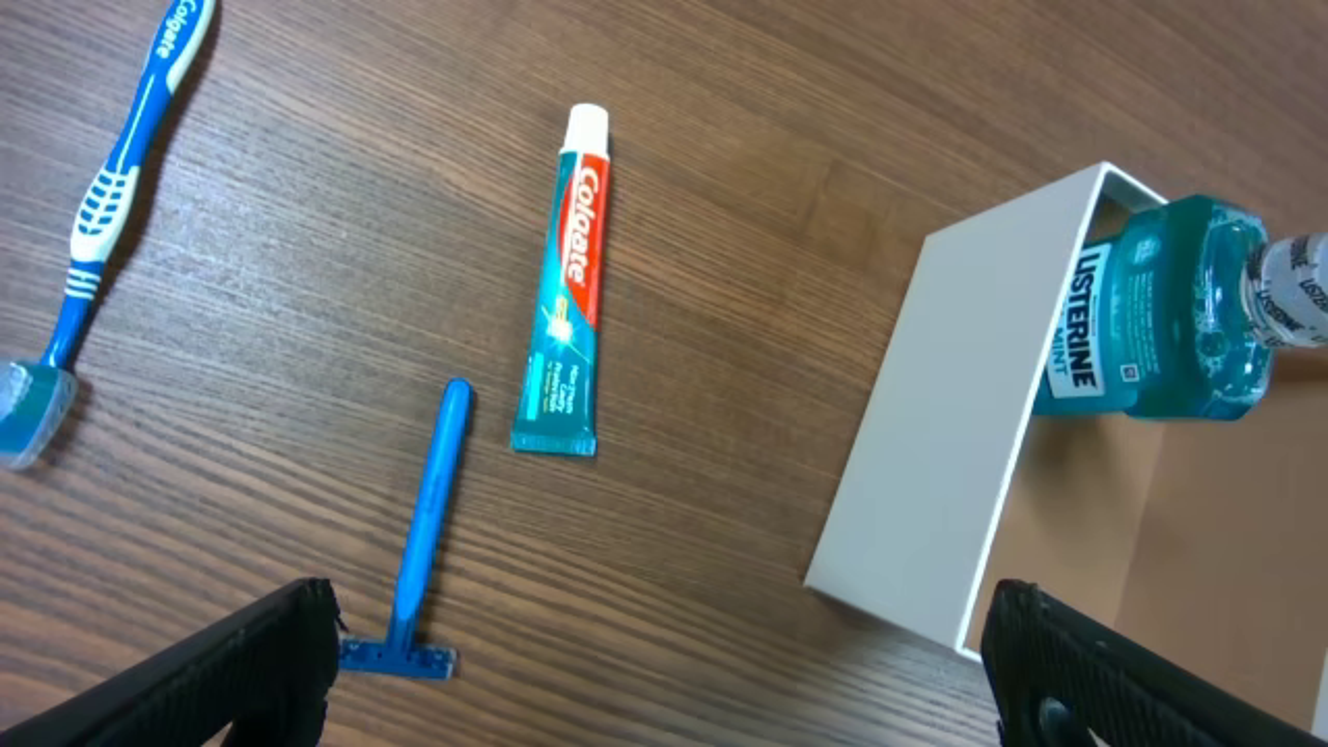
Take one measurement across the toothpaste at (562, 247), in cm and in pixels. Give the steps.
Actual span ~ 13.8 cm
Edge pixels: (552, 454), (569, 120)
Apparent span = sqrt((569 - 552)**2 + (454 - 120)**2) = 334 px
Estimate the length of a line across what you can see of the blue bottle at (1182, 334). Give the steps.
Actual span ~ 7.3 cm
Edge pixels: (1179, 417), (1187, 197)
Apparent span = sqrt((1187 - 1179)**2 + (417 - 197)**2) = 220 px
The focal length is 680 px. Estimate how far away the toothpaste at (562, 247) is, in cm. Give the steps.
Distance from the camera = focal length * actual span / apparent span = 680 * 13.8 / 334 = 28.1 cm
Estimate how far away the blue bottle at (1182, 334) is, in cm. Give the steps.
Distance from the camera = focal length * actual span / apparent span = 680 * 7.3 / 220 = 22.6 cm
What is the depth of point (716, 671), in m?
0.291
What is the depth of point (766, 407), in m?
0.308
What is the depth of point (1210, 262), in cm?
21.0
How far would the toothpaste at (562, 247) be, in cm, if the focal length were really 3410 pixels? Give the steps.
Distance from the camera = focal length * actual span / apparent span = 3410 * 13.8 / 334 = 140.9 cm
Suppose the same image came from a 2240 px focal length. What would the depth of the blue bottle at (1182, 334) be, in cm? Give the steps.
Distance from the camera = focal length * actual span / apparent span = 2240 * 7.3 / 220 = 74.3 cm
